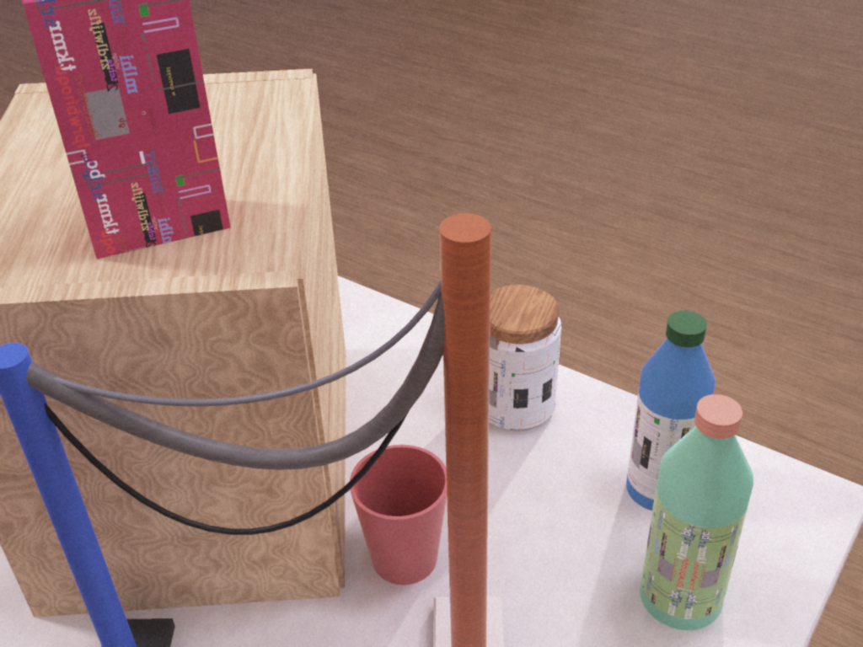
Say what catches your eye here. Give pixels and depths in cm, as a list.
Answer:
- cup (402, 494): 85.5 cm
- bottle (667, 401): 81.0 cm

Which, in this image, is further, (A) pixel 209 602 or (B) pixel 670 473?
(A) pixel 209 602

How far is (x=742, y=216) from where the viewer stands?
7.648 ft

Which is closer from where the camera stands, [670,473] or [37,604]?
[670,473]

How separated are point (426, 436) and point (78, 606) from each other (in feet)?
1.111

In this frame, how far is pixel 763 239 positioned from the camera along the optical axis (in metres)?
2.256

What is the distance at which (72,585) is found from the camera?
80.2cm

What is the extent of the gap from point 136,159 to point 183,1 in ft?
0.339

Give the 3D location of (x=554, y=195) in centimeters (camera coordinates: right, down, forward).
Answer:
(29.1, -30.3, 242.1)

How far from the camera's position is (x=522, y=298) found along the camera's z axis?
932 millimetres

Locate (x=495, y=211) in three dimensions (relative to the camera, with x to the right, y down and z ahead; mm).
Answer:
(150, -262, 2377)

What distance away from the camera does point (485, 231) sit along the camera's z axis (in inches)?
20.24

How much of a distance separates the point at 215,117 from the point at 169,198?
0.176 m

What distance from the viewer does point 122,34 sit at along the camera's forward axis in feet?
1.913

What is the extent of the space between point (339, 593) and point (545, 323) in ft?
0.953

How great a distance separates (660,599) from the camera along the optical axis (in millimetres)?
790

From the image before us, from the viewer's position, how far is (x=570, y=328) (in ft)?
6.677

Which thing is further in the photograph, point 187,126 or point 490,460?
point 490,460
